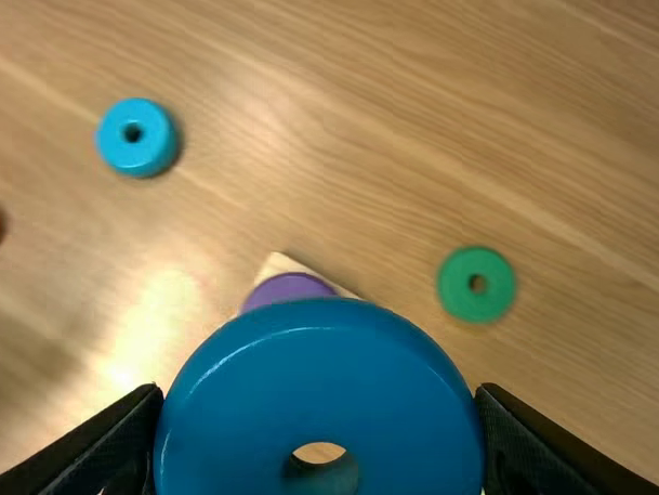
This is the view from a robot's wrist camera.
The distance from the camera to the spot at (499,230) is thirty-four centimetres.
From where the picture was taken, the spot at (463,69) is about thirty-five centimetres away.
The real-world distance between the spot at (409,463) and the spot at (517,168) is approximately thirty-one centimetres.
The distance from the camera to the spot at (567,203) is thirty-four centimetres.
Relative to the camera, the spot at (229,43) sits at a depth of thirty-six centimetres.
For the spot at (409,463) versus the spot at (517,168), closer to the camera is the spot at (409,463).
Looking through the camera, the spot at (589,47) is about thirty-six centimetres away.
